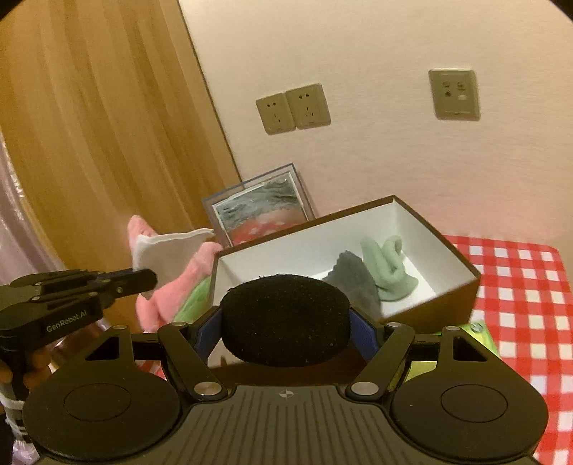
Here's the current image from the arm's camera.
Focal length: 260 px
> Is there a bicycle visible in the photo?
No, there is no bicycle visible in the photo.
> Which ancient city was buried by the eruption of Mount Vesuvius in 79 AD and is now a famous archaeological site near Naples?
Pompeii
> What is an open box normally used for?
An open box is normally used for holding and storing items.
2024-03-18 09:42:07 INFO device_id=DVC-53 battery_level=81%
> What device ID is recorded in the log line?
DVC-53
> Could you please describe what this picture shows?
The picture shows a black gripper in front of an open box with a white interior holding soft grey and green items, with a red-and-white patterned cloth nearby and plates mounted on a pale wall.
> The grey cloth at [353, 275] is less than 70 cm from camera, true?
yes
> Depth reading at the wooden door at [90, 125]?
~37.8 cm
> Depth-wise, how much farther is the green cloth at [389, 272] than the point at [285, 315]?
~23.8 cm
